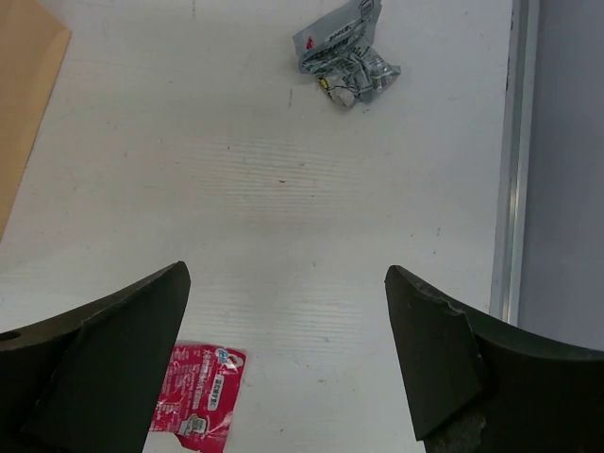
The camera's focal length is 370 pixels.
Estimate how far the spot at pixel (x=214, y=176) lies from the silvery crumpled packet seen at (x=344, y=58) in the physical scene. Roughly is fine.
14 cm.
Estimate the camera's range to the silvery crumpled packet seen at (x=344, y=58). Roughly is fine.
29 cm.
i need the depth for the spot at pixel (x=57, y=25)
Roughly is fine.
27 cm.
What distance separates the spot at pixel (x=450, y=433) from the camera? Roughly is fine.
9 cm.
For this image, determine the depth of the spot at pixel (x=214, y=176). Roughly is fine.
30 cm.
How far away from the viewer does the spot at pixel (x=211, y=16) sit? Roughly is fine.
29 cm.
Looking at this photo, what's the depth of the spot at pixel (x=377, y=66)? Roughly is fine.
28 cm.
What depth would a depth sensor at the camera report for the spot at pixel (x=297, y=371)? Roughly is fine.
32 cm.
